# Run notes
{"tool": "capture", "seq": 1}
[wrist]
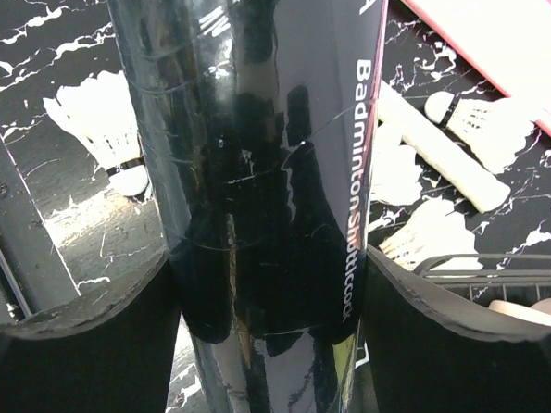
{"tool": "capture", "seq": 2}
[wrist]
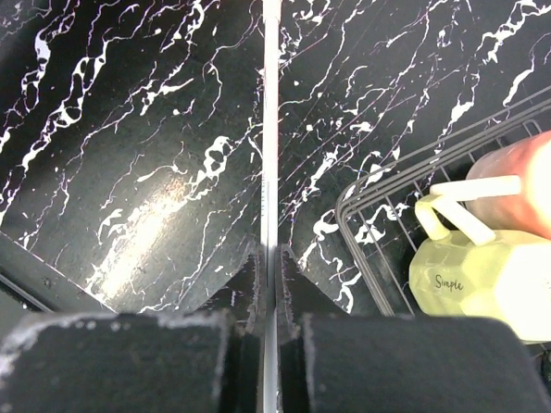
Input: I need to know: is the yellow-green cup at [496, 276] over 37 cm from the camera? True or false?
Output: false
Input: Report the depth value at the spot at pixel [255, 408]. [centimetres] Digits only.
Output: 7.0
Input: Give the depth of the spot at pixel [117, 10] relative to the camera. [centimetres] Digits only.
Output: 37.9
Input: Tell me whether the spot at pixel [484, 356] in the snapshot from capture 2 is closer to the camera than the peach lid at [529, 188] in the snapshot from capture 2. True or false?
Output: true
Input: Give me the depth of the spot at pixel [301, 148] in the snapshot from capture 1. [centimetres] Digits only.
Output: 8.3
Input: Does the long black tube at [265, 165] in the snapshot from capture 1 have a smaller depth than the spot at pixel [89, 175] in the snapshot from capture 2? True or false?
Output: true
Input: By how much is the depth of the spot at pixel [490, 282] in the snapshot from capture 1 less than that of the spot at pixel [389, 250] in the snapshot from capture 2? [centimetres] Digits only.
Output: 5.3
